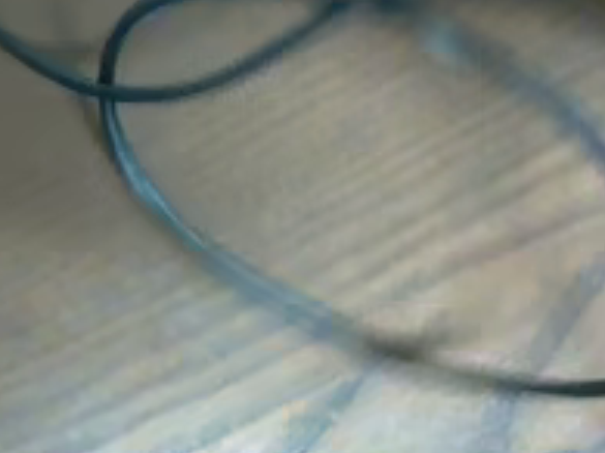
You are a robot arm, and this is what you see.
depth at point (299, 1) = 31.7cm
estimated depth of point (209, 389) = 29.0cm
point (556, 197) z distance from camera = 32.5cm
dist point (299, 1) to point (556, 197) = 10.1cm
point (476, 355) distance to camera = 31.0cm
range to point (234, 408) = 29.1cm
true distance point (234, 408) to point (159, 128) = 8.5cm
